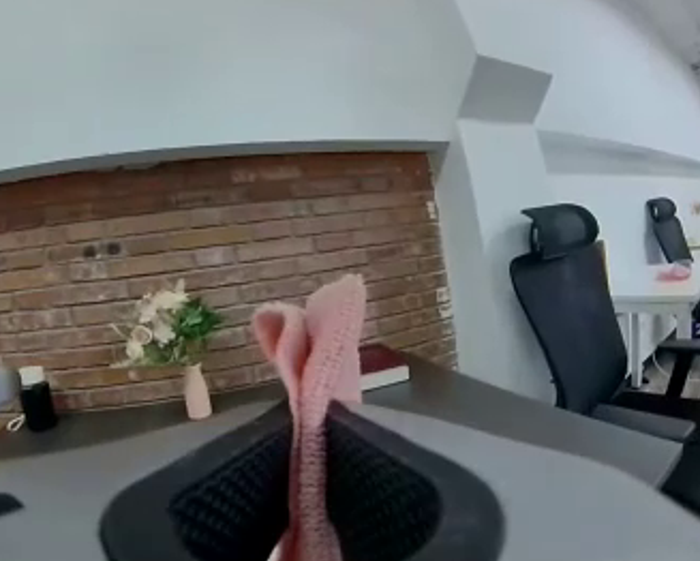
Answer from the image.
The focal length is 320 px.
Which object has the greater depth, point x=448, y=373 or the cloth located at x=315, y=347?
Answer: It would be point x=448, y=373.
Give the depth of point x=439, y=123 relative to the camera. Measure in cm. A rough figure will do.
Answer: 99 centimetres.
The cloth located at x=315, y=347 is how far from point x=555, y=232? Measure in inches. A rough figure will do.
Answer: The distance is about 41 inches.
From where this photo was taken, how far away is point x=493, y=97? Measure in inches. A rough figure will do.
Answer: 37 inches from the camera.
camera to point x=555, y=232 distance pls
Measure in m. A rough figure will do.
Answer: About 0.91 metres from the camera.
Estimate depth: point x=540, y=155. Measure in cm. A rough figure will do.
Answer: The camera is 110 centimetres from point x=540, y=155.
